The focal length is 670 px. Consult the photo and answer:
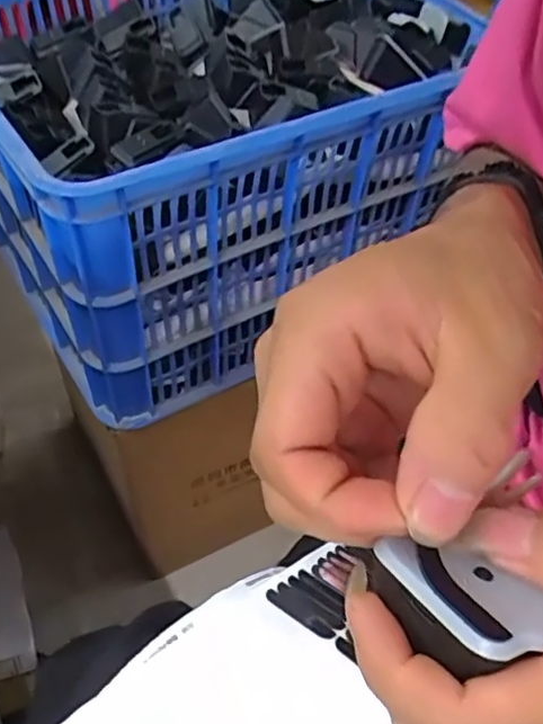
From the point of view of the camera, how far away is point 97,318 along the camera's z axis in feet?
1.898

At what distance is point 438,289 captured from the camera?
0.182m

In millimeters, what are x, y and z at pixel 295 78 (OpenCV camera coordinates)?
(23, -276, 687)

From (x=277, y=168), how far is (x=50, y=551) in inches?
31.74

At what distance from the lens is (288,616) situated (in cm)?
29.8

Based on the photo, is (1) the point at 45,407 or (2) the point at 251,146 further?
(1) the point at 45,407

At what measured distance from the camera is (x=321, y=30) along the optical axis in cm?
75.1

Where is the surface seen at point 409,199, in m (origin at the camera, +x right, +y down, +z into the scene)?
(0.143, -0.166, 0.721)

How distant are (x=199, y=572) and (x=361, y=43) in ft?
2.441

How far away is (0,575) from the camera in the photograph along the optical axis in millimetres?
905

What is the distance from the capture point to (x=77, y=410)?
1.188 metres

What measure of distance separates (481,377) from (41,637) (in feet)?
3.051

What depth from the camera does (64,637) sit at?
0.924m

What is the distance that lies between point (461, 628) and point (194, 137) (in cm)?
53.8

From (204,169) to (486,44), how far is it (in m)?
0.228

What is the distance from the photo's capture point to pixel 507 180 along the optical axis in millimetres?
306

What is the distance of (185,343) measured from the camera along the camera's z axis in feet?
2.165

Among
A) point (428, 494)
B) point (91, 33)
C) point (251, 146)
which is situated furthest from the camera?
point (91, 33)

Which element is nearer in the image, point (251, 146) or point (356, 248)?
point (251, 146)

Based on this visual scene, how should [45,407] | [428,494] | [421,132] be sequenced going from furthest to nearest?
[45,407] → [421,132] → [428,494]

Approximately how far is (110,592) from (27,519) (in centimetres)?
22.2

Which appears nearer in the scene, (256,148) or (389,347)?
(389,347)

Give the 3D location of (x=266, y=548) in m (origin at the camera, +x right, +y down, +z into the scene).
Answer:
(-0.009, 0.301, 1.044)
